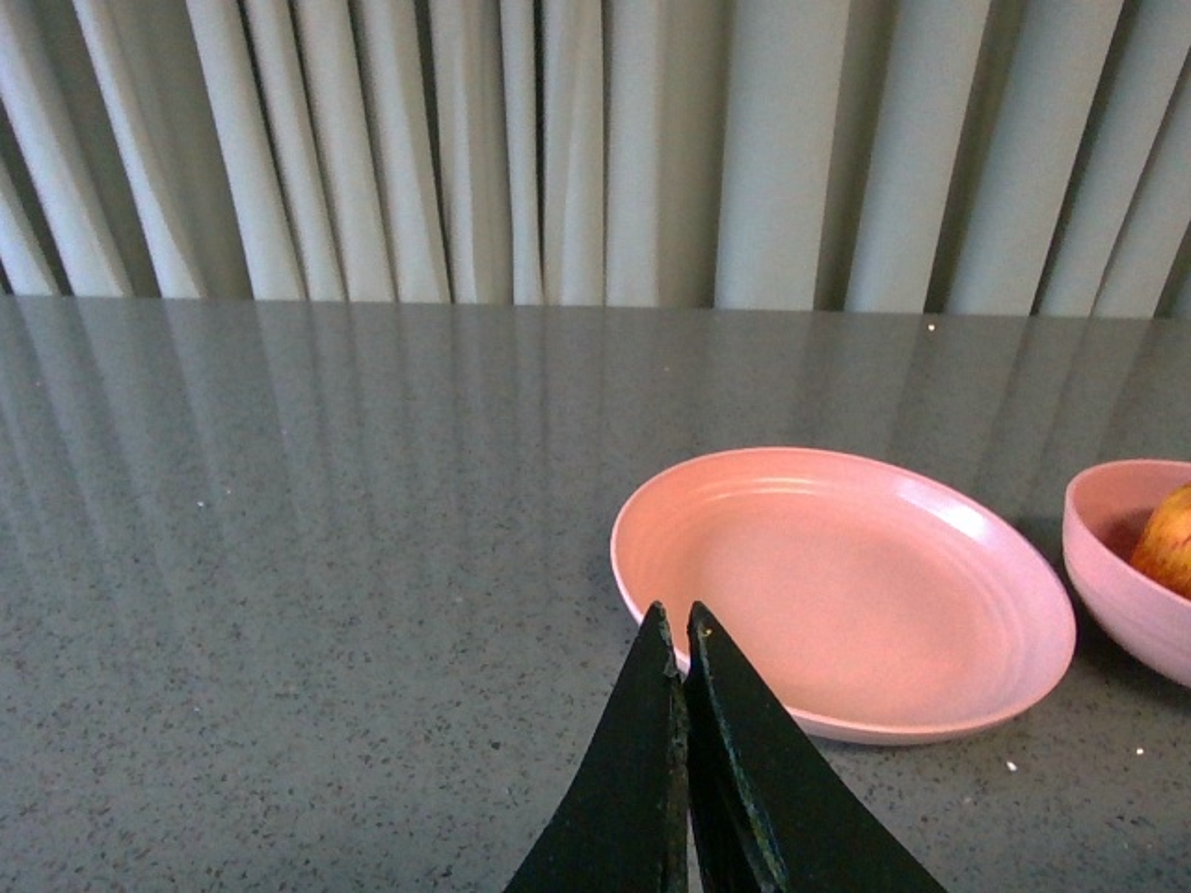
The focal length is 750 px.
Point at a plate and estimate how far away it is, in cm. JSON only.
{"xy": [890, 609], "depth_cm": 33.5}
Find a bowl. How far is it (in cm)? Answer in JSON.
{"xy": [1113, 497], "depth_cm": 35.0}
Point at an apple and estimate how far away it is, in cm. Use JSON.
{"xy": [1160, 557], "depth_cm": 31.9}
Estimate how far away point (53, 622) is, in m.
0.32
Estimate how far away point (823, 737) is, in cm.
27.7
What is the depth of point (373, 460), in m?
0.45
